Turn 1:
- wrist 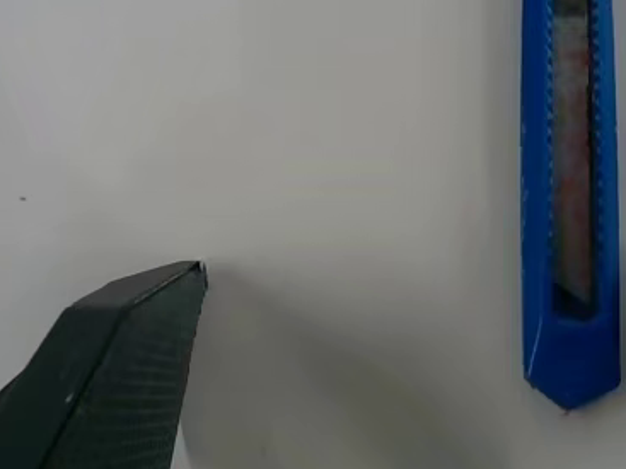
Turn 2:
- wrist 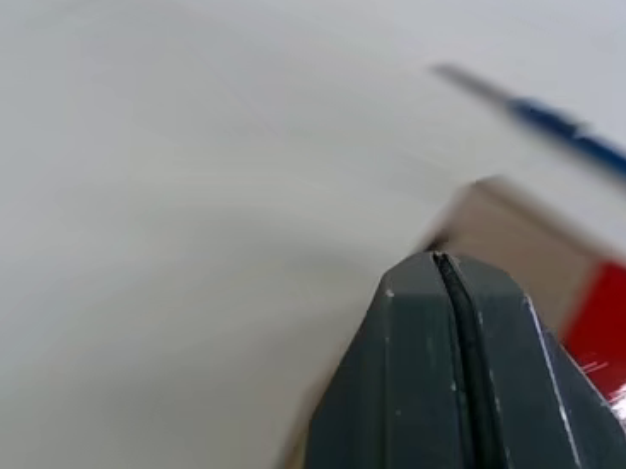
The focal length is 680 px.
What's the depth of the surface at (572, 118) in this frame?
0.309 meters
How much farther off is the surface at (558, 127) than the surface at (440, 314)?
0.234 meters
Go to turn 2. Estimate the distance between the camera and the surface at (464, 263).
0.081 meters
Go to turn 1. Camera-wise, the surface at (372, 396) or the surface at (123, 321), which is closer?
The surface at (123, 321)
